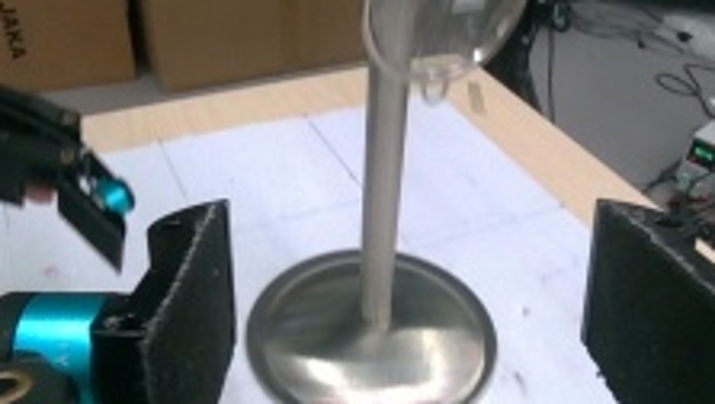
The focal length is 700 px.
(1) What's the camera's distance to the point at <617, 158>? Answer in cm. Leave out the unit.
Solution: 183.9
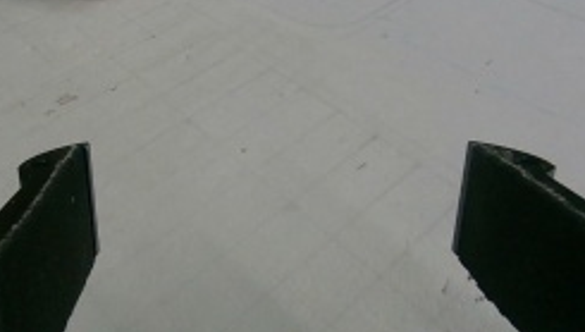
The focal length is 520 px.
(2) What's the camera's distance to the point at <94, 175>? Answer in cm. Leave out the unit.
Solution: 18.9
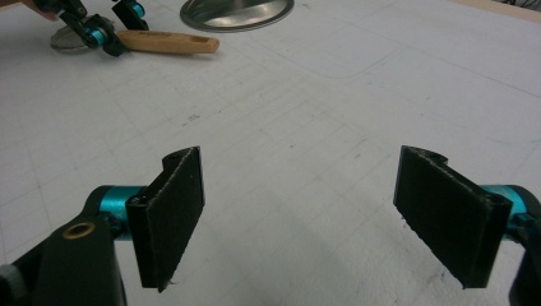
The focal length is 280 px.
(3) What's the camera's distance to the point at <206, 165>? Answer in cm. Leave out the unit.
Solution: 18.9
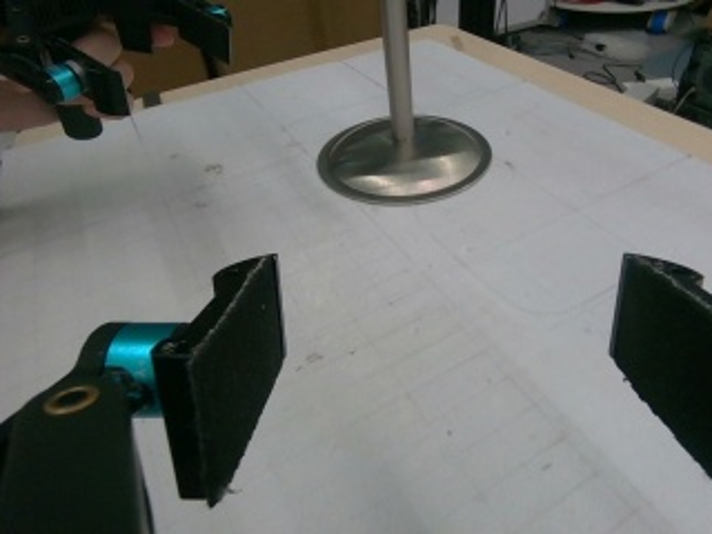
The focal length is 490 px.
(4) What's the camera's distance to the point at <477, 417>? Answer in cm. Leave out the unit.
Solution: 22.6
